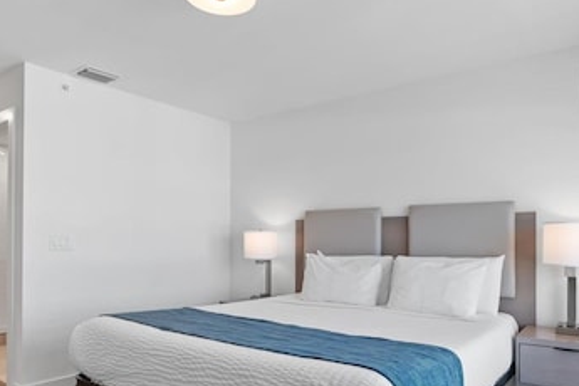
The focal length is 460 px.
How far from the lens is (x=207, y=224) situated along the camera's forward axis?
498 cm

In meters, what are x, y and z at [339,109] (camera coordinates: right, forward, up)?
(0.49, 4.36, 0.76)

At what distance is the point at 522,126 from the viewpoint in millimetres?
3257

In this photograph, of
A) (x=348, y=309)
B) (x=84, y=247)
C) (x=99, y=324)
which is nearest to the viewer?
(x=99, y=324)

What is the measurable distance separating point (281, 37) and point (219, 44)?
446 millimetres

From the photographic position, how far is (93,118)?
4008 mm

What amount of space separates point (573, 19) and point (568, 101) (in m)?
0.57

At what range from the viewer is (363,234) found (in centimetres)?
390

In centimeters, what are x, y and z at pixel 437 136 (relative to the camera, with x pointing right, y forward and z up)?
(120, 367, 44)

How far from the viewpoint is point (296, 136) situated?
4.69m

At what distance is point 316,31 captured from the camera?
9.92 ft

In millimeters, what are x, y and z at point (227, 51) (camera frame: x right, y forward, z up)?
(-422, 3381, 980)

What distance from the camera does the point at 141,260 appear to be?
14.0 feet

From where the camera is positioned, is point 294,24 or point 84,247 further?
point 84,247

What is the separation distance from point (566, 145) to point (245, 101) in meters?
2.79

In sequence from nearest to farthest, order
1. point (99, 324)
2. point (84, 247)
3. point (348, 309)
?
point (99, 324), point (348, 309), point (84, 247)

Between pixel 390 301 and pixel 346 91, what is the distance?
1.94m

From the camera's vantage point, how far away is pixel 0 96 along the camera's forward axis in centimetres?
393

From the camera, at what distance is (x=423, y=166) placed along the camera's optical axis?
3.72m

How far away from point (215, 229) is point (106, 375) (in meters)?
2.75

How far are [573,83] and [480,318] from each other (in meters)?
1.73

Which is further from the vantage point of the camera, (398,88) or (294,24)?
(398,88)

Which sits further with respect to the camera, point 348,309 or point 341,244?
point 341,244
